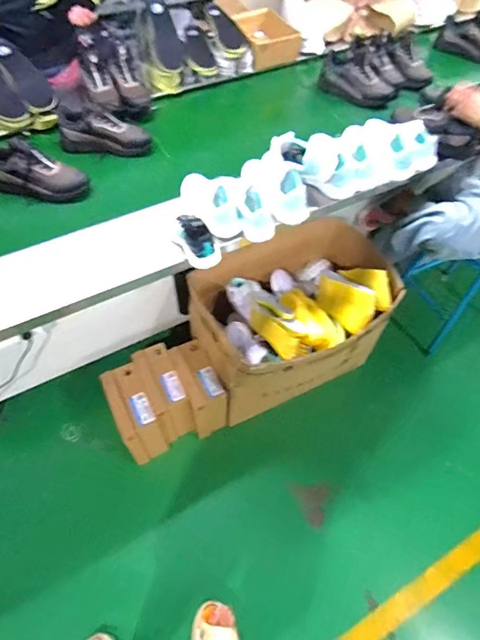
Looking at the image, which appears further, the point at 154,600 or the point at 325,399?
the point at 325,399

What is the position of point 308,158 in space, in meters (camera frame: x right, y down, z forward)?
(0.196, -0.460, 1.187)

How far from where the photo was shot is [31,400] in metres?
1.627

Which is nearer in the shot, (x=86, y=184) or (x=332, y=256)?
(x=86, y=184)

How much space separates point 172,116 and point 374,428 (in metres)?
1.703

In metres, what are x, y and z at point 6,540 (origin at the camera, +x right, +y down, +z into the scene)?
(-0.832, 0.783, 1.481)

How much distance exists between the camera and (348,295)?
1362 millimetres

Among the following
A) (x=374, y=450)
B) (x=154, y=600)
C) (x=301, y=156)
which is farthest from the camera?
(x=374, y=450)

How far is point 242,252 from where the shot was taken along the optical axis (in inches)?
66.91

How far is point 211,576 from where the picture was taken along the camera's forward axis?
4.518 ft

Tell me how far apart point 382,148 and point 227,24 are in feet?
3.289

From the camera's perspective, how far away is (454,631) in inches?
53.58

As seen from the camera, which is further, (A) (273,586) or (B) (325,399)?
(B) (325,399)

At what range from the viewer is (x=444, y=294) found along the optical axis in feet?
7.069

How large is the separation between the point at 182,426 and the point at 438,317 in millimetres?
1157

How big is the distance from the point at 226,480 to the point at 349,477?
0.461 metres

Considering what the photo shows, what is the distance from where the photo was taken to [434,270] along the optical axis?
2180 millimetres

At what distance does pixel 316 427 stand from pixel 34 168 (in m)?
1.314

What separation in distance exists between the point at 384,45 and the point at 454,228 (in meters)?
0.918

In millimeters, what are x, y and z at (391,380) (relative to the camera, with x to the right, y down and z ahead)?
(651, 260, 1796)

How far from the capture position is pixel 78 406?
1660 mm

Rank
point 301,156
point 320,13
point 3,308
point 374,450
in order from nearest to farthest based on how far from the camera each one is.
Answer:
point 3,308
point 301,156
point 374,450
point 320,13

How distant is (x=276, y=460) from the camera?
158.5cm
